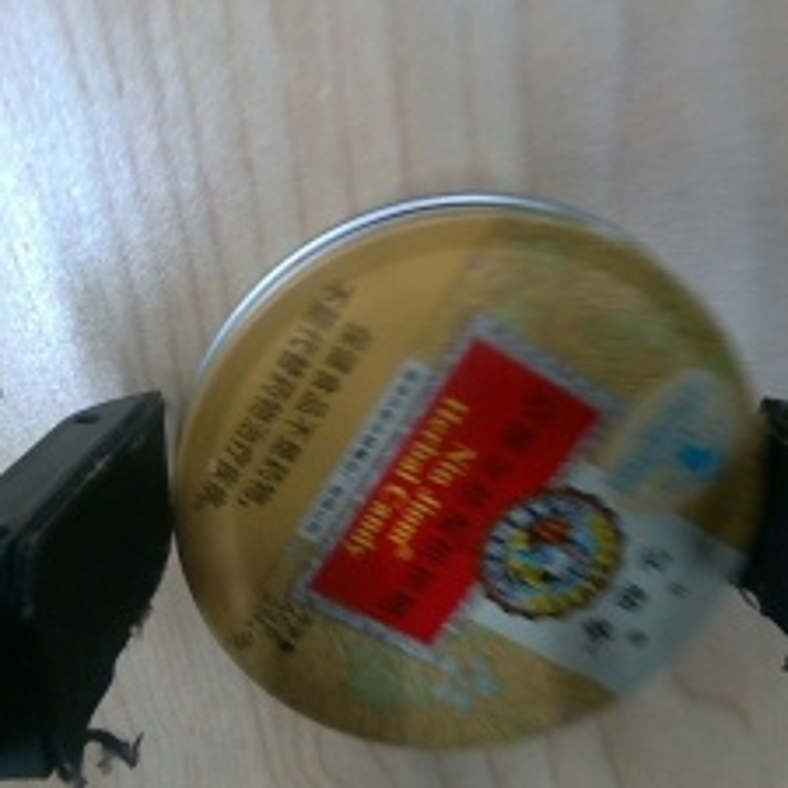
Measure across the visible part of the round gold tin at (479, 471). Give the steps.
Physical size ≈ 6.0 cm
Opposite edges: (176, 471), (758, 471)
Apparent size = 758 - 176 = 582 px
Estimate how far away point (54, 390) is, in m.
0.104
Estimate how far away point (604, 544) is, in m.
0.093
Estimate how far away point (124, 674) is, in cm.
12.1
